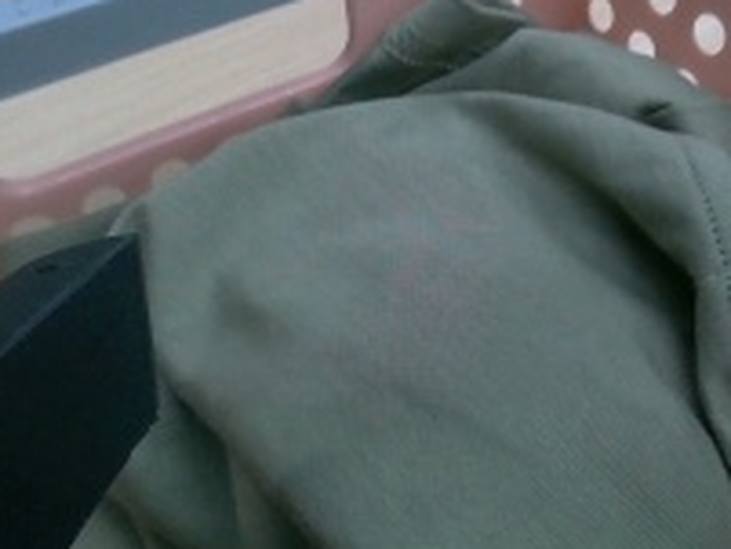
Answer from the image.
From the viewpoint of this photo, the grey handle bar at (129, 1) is 0.15 meters away.
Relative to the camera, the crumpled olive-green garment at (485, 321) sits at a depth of 0.13 meters.
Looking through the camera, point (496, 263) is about 0.14 meters away.
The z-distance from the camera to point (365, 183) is 0.16 meters.
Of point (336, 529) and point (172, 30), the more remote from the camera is point (172, 30).
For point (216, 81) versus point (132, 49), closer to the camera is point (132, 49).
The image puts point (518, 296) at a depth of 0.14 meters.
